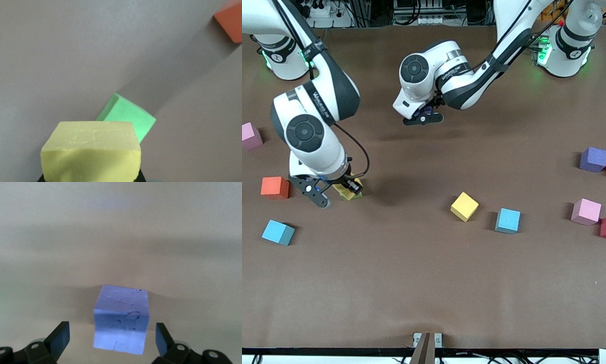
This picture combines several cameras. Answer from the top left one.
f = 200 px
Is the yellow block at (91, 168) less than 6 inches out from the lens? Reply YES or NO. YES.
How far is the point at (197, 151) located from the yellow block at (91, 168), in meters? 0.280 meters.
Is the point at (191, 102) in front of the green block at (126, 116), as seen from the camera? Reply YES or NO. NO.
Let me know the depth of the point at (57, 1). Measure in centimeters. 28.3 centimeters.
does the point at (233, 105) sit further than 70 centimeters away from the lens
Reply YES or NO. NO.
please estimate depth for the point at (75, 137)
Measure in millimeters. 134 millimeters.
